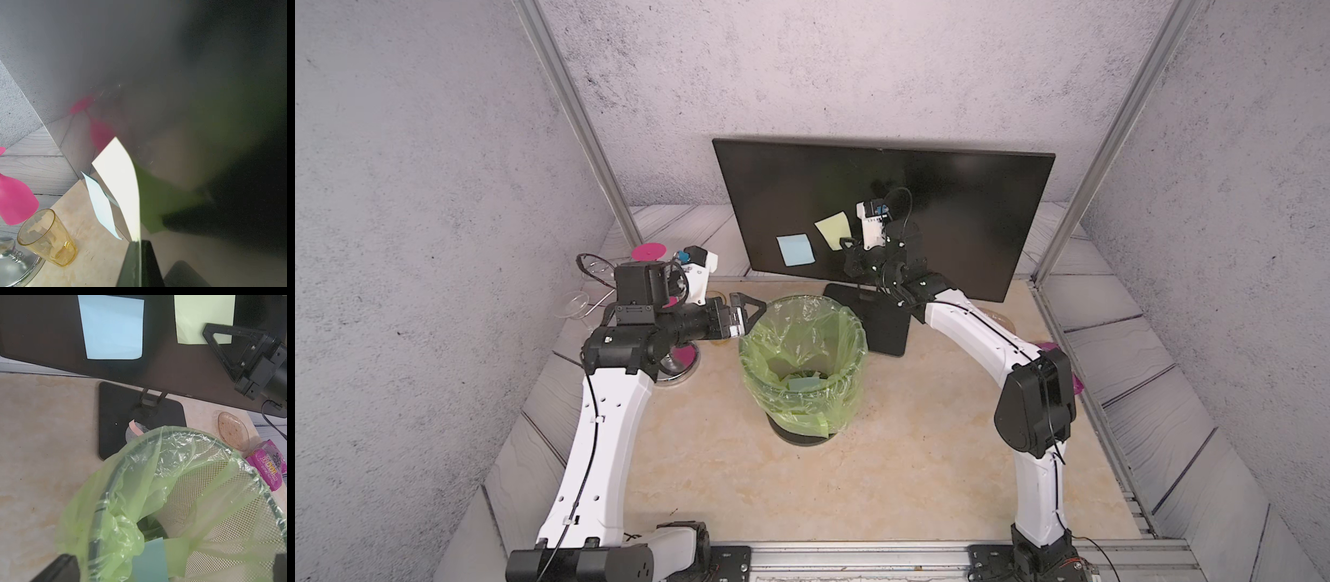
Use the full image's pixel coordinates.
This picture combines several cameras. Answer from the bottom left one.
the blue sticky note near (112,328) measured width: 77 mm
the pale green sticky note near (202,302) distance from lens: 250 mm
